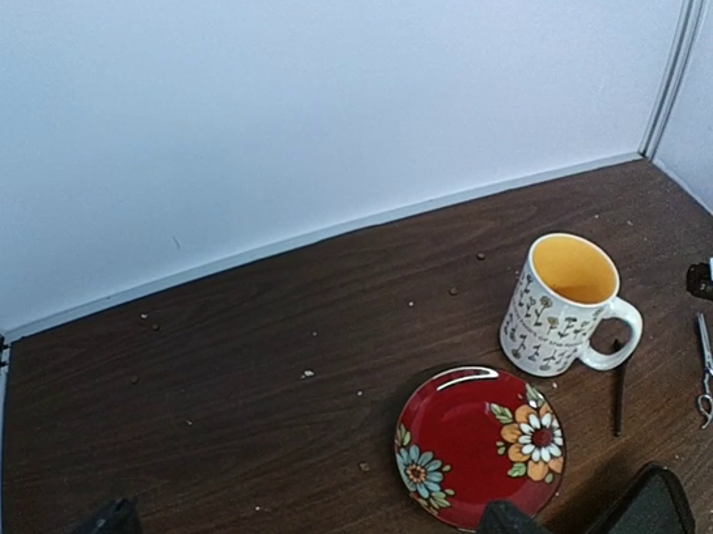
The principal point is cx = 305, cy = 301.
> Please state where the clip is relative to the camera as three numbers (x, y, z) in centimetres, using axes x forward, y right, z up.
(37.0, 32.6, -9.6)
